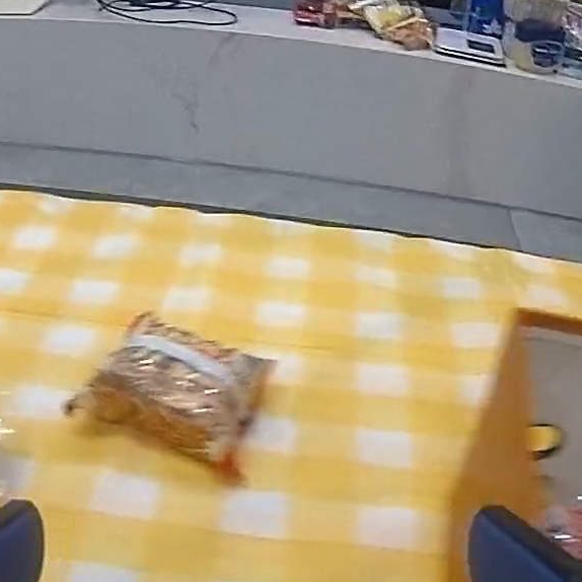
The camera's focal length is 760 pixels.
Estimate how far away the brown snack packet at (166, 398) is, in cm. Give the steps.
Actual size ≈ 5.6 cm
Endpoints: (152, 437), (193, 332)
Size in the image = √((193 − 152)² + (437 − 332)²) = 113 px
Distance = focal length × actual size / size in the image = 760 × 5.6 / 113 = 37.7 cm
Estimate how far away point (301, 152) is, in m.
1.576
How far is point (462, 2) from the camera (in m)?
1.598
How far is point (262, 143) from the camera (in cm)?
157.4
